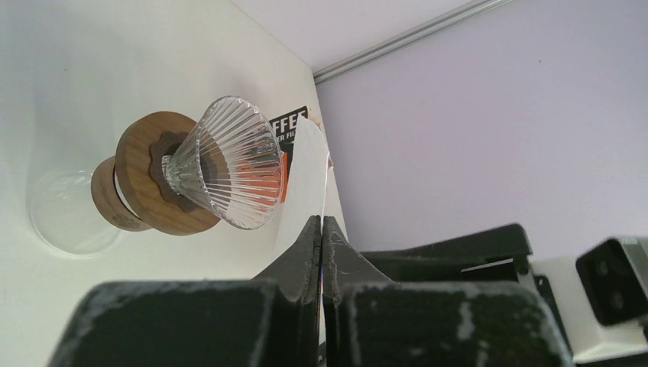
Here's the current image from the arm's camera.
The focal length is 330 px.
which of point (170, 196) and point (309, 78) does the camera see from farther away Looking at point (170, 196) and point (309, 78), the one further back is point (309, 78).
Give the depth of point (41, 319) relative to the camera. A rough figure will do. Point (41, 319) is at a depth of 27 centimetres.
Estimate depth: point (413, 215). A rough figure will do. The distance from the camera to point (413, 215) is 87 centimetres.
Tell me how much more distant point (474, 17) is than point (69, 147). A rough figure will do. Relative to the camera, point (474, 17) is deeper than point (69, 147) by 52 centimetres.
